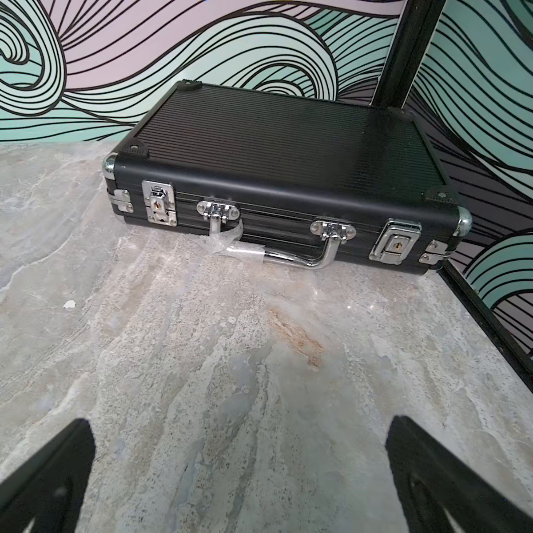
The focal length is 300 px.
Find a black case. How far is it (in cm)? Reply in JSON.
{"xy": [283, 148], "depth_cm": 28.3}
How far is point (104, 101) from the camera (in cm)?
39.6
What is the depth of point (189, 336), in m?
0.215
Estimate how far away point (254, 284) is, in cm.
25.2
